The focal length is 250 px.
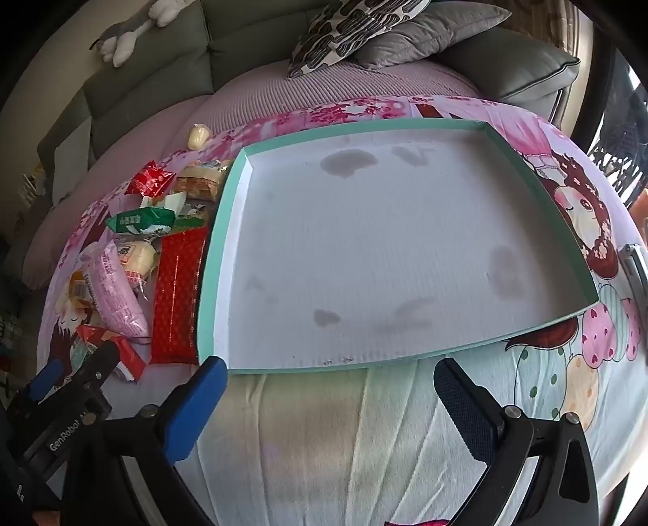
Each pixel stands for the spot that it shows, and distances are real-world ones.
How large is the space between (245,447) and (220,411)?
0.032 m

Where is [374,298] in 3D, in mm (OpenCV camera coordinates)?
(31, 9, 167)

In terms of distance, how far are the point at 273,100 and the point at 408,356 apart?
474mm

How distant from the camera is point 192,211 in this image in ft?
0.728

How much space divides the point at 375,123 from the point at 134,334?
0.321 meters

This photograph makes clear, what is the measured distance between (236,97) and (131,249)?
0.452 metres

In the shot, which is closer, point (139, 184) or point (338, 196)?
point (338, 196)

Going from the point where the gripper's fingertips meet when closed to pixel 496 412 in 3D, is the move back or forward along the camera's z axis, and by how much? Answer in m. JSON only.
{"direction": "back", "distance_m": 0.068}

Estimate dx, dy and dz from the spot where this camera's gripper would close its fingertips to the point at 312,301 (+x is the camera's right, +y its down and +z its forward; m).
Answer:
(-0.012, -0.025, 0.045)

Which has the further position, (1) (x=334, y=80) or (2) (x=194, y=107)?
(2) (x=194, y=107)

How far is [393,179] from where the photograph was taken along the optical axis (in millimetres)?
213

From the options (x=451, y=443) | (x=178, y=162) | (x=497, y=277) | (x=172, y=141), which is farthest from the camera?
(x=172, y=141)

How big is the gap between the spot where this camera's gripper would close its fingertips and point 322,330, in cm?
3.6

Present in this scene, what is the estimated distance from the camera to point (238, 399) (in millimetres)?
152

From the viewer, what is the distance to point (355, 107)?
0.294 meters

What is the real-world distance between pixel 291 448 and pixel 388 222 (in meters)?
0.180

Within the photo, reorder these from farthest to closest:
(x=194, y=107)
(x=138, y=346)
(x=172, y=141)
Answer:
(x=194, y=107), (x=172, y=141), (x=138, y=346)

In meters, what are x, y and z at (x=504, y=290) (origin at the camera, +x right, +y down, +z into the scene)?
(0.129, 0.004, 0.151)

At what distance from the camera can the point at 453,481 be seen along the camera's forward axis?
0.337ft

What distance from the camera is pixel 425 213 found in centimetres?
19.1

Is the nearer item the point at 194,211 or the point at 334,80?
the point at 194,211

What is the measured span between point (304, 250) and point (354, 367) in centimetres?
9.8

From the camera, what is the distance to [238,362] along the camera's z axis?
16.3cm

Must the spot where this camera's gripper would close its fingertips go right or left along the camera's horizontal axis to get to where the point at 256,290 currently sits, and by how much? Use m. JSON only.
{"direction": "left", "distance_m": 0.056}

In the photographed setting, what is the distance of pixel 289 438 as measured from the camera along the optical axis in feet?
0.443

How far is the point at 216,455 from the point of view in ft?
0.439

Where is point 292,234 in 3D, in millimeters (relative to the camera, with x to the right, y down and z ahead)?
(-30, -43, 203)
